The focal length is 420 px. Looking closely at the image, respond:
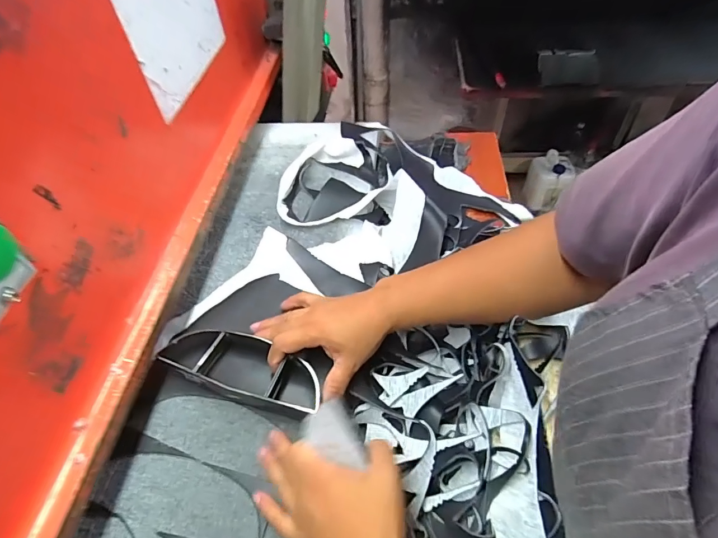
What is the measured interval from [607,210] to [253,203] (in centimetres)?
48.8

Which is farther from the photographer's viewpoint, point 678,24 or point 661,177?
point 678,24

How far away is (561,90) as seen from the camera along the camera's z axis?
144.5 centimetres

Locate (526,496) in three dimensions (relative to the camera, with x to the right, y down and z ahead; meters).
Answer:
(0.147, 0.201, 0.369)

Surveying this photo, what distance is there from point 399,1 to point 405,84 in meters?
0.386

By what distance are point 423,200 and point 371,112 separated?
5.181 feet

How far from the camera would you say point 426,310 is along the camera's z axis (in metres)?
0.419

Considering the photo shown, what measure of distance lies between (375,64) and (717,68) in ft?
4.036

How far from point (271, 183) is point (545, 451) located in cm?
53.2

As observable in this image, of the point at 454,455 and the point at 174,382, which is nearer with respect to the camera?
the point at 454,455

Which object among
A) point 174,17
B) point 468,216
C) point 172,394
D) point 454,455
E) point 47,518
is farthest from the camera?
point 468,216

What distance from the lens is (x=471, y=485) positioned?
378 mm

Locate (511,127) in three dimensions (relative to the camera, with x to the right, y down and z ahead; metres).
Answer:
(0.709, -0.657, 2.002)

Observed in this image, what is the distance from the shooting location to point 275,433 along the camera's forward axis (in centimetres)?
39.4

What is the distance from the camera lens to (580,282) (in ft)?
1.298

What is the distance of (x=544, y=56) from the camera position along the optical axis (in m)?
1.436

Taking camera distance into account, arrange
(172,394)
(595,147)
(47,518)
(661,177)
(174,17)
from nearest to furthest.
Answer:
(661,177)
(47,518)
(172,394)
(174,17)
(595,147)

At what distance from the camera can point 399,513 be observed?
0.310m

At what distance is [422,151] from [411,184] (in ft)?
0.598

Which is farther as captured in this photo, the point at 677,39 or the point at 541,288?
the point at 677,39

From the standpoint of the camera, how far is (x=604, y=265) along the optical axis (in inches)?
13.80

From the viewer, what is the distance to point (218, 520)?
0.363 metres

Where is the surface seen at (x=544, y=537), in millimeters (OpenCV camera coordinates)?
(153, 222, 345)
